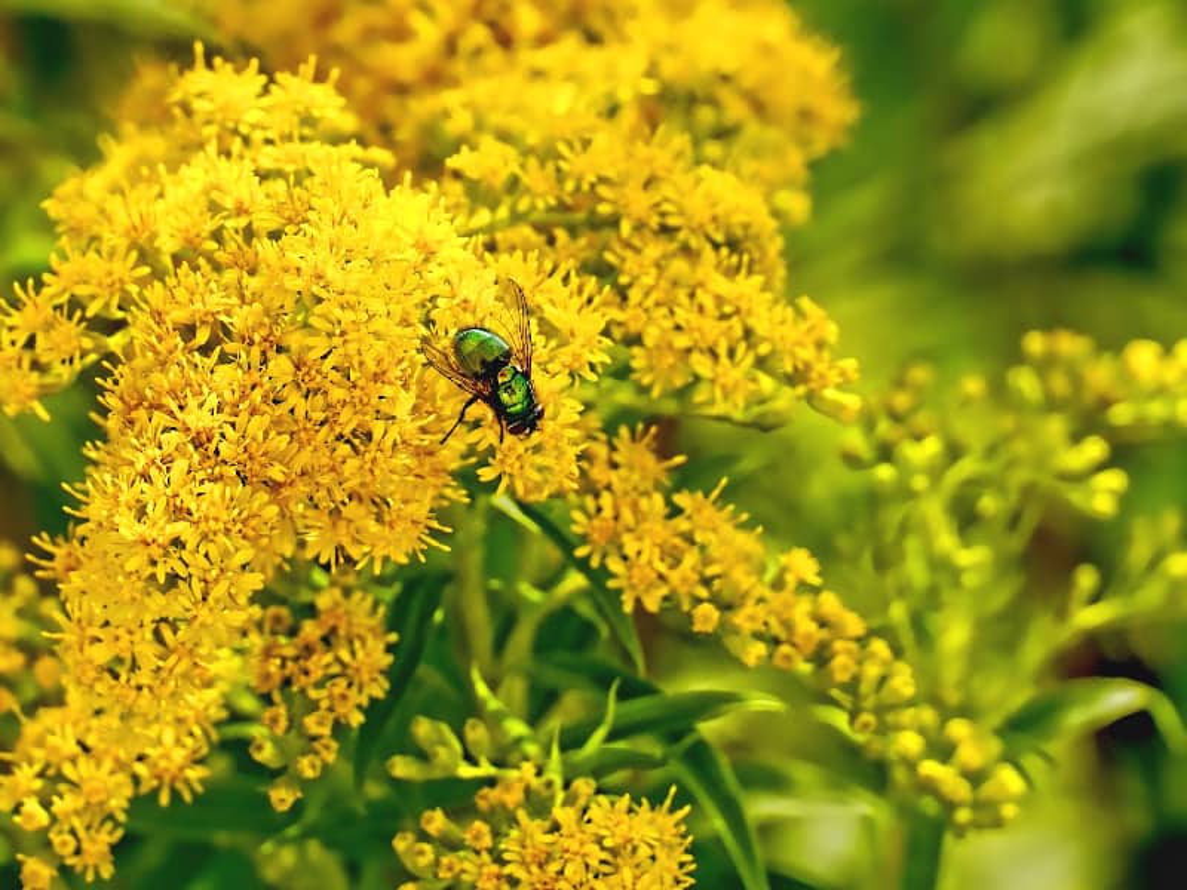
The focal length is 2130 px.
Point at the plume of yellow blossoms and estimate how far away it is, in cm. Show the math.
Position in the image: (778, 620)
Edges: (586, 469), (1014, 807)
Size in pixels = √((1014 - 586)² + (807 - 469)²) = 545 px
Actual size ≈ 4.7 cm
Distance from the camera = focal length · actual size / size in pixels = 2130 · 4.7 / 545 = 18.4 cm
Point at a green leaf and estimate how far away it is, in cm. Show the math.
Position in the image: (665, 714)
Edges: (561, 734), (778, 699)
Size in pixels = √((778 - 561)² + (734 - 699)²) = 220 px
Actual size ≈ 1.8 cm
Distance from the camera = focal length · actual size / size in pixels = 2130 · 1.8 / 220 = 17.4 cm
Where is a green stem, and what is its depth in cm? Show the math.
Position in the image: (474, 588)
Edges: (471, 505), (482, 672)
Size in pixels = √((482 - 471)² + (672 - 505)²) = 167 px
Actual size ≈ 1.5 cm
Distance from the camera = focal length · actual size / size in pixels = 2130 · 1.5 / 167 = 19.1 cm
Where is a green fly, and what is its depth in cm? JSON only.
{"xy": [493, 370], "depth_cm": 16.9}
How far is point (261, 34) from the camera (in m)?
0.215
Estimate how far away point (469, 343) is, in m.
0.169
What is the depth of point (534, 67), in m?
0.202
